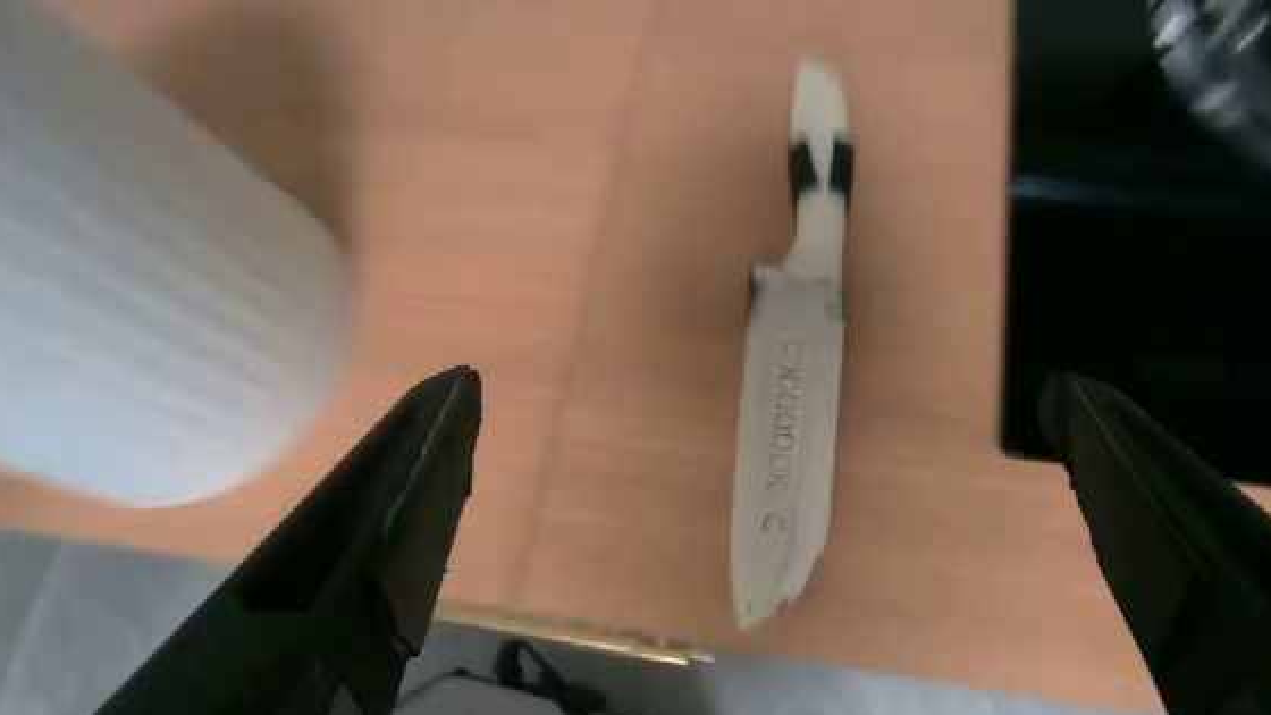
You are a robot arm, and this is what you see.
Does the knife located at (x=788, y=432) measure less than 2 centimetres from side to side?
no
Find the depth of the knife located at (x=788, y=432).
approx. 0.310 metres
